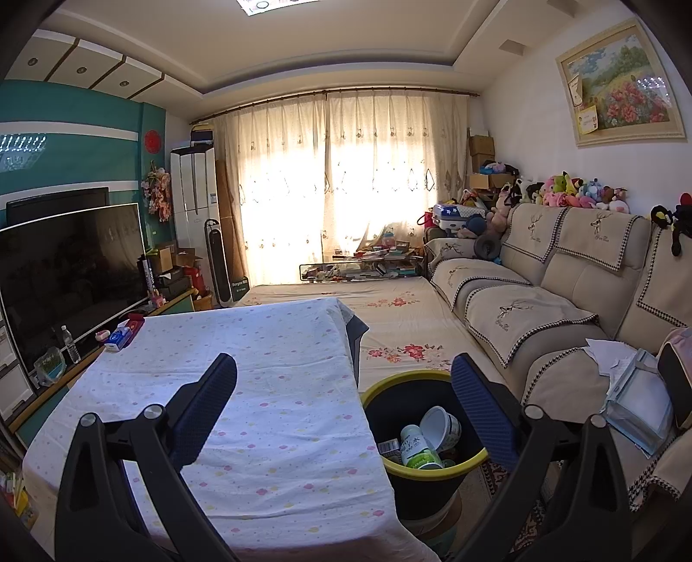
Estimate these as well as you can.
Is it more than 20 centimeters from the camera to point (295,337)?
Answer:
Yes
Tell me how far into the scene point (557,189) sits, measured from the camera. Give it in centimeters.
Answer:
The camera is 134.6 centimeters from point (557,189).
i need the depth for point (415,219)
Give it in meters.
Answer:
2.836 meters, roughly.
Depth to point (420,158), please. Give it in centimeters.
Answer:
Close to 262.4 centimeters.
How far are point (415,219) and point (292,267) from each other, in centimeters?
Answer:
That's roughly 149.7 centimeters.
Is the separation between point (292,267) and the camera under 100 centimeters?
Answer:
No
